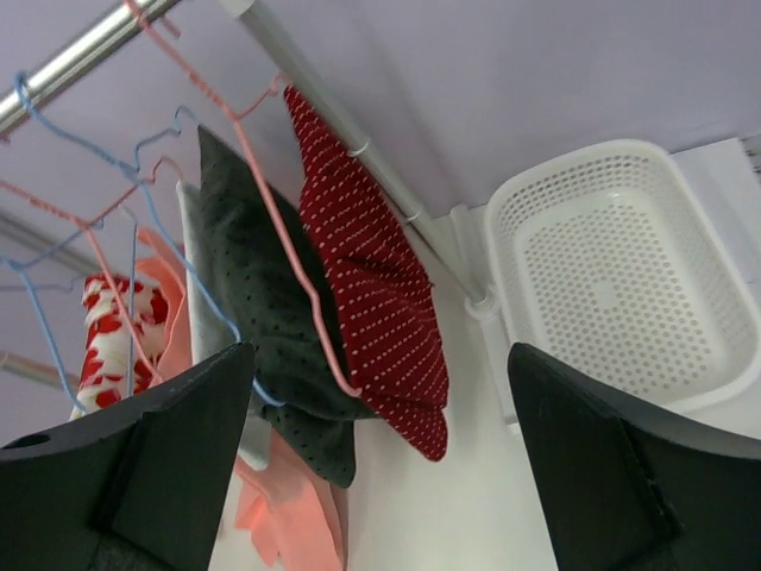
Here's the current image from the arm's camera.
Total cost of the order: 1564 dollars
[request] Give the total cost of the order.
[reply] 1564 dollars
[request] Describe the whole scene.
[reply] Several pieces of fabric in red, dark grey, white and salmon hang from pink and blue hangers on a metal rack. An empty white basket with a perforated bottom sits to the right on a pale surface. Two dark gripper fingers reach in from the lower edge of the view.
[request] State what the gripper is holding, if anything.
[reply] Nothing, the gripper is open
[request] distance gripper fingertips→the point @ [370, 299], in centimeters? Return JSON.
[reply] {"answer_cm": 24.9}
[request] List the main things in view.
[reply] Hangers, hanging cloths, metal rack, white basket, gripper fingers
